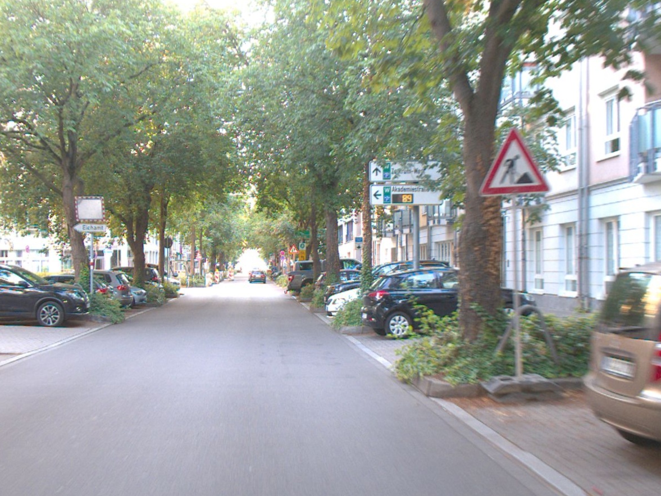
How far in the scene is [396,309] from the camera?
20.5 metres

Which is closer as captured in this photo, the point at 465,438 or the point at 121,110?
the point at 465,438

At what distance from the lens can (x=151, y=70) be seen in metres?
28.4

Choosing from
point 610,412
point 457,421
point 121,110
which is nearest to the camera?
point 610,412

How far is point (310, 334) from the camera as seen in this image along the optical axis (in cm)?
2198

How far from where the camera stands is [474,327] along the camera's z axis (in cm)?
1165

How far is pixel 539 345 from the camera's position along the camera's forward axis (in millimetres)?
12542

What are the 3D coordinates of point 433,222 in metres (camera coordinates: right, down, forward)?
(4.60, -1.08, 41.26)

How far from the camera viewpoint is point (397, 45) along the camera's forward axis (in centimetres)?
1189

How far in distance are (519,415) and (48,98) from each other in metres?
18.0

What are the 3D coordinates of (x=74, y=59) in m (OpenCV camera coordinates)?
(-6.43, -4.51, 22.57)

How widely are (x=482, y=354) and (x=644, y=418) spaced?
4585 mm

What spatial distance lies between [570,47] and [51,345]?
12.3m

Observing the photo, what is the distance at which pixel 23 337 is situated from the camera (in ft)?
68.9

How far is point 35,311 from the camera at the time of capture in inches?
986

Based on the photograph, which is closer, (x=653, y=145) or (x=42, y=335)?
(x=653, y=145)

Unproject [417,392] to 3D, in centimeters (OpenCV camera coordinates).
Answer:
(110, 175, 1155)

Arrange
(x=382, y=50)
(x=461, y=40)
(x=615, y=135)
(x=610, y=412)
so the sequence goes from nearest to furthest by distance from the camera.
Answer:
1. (x=610, y=412)
2. (x=461, y=40)
3. (x=382, y=50)
4. (x=615, y=135)

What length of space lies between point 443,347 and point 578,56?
3.83 metres

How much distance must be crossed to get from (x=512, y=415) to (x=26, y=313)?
18.6 metres

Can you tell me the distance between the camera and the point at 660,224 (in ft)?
69.4

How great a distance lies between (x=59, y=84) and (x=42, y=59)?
2.56 ft

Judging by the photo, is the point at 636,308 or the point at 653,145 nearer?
the point at 636,308
